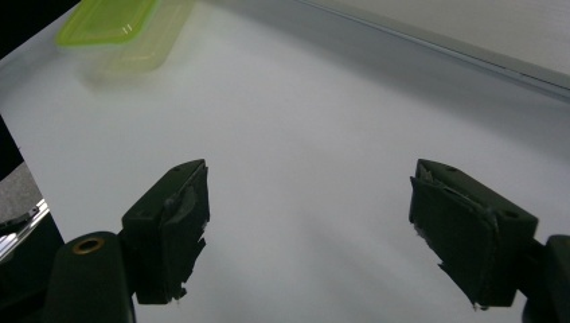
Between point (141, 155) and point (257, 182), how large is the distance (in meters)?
0.114

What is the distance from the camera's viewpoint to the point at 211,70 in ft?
0.924

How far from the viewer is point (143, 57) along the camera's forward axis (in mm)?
319

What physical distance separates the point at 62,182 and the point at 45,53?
0.224 metres

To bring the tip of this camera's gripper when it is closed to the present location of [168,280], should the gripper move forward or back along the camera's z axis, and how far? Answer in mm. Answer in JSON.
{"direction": "back", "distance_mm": 43}

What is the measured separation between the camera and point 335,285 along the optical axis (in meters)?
0.169

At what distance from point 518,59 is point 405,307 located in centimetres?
17.2

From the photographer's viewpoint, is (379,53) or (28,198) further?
(28,198)

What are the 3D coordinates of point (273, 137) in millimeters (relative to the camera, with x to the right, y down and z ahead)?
(-8, -18, 228)

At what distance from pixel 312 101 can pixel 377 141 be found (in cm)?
6.2

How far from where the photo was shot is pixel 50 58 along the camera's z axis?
36.8cm

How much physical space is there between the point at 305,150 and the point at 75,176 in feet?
0.692

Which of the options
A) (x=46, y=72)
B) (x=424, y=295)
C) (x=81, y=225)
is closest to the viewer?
(x=424, y=295)

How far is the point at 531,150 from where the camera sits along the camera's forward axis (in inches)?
6.88

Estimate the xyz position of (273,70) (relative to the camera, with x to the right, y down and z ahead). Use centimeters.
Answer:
(-1.0, -8.1, 26.1)

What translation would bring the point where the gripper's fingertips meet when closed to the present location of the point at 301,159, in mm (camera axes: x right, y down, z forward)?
(4, -8, 100)

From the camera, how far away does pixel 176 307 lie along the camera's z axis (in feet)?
0.612

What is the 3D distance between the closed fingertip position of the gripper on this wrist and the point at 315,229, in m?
0.084

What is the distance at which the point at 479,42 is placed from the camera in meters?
0.201

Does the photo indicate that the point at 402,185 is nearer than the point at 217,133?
Yes

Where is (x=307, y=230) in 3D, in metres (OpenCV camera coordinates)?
(0.015, 0.045, 0.188)

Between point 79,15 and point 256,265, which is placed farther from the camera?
point 79,15

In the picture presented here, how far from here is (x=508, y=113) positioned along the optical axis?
7.41 inches

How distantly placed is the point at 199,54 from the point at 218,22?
0.047 m

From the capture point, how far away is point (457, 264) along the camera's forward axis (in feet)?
0.253

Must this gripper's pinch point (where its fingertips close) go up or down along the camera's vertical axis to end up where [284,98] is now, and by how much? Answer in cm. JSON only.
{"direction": "up", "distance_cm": 5.8}

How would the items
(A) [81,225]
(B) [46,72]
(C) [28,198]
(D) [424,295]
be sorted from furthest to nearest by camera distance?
(C) [28,198], (B) [46,72], (A) [81,225], (D) [424,295]
